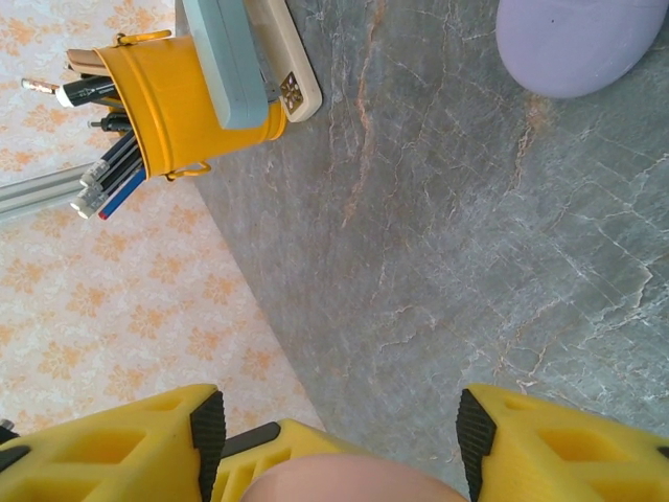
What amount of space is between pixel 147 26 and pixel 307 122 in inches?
12.96

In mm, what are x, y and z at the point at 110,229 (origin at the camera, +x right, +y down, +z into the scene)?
(-382, -30, 680)

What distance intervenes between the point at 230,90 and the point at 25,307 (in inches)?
22.22

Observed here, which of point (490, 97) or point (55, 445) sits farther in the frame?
point (490, 97)

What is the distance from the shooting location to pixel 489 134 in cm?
18.4

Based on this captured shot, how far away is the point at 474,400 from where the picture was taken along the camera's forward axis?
0.083m

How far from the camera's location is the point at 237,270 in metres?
0.729

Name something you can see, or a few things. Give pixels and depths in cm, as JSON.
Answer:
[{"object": "lilac round case", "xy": [580, 42], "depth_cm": 12.2}, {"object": "grey box", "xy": [234, 56], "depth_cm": 25.2}]

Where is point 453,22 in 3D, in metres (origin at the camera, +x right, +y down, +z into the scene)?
(0.050, -0.098, 0.177)

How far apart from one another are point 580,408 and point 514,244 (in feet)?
0.294

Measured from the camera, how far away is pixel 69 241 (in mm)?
653

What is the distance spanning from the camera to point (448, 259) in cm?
23.9

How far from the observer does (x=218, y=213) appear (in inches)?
24.63

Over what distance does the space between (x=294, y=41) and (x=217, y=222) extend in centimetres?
42.1

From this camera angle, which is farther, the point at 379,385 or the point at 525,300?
the point at 379,385

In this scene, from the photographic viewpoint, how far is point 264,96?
0.260 meters

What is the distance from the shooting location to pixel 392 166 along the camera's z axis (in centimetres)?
24.8
